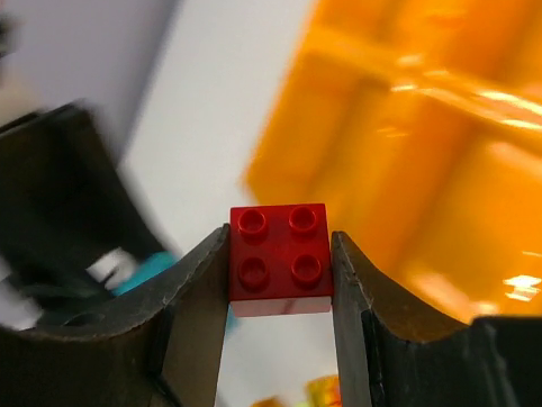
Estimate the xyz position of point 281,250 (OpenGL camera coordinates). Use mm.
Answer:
(3, -14, -139)

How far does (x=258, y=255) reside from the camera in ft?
0.444

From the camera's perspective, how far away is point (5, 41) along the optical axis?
0.690 ft

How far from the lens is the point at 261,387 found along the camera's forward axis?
47.0 cm

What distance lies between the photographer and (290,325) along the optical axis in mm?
445

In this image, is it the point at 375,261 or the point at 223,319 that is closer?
the point at 223,319

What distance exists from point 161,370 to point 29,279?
187 mm

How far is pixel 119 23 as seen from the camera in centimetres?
67.5

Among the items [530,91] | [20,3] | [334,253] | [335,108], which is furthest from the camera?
[20,3]

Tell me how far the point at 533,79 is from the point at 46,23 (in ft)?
2.033

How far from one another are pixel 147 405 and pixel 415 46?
26.7 centimetres

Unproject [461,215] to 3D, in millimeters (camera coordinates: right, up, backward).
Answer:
(142, -9, -321)

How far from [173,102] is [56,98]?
192mm

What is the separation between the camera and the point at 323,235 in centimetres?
14.1

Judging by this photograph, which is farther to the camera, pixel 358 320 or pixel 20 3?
pixel 20 3

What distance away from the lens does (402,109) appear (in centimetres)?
27.9

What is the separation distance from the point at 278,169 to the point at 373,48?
14.6 centimetres

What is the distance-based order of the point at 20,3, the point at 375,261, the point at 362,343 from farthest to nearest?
the point at 20,3 > the point at 375,261 > the point at 362,343

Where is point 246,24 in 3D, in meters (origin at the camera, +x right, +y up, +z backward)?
(-0.029, 0.216, -0.525)

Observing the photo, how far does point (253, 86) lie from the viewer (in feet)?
1.672

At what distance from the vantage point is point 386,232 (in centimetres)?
33.2

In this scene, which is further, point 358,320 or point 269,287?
point 269,287

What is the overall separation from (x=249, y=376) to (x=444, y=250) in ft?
0.875
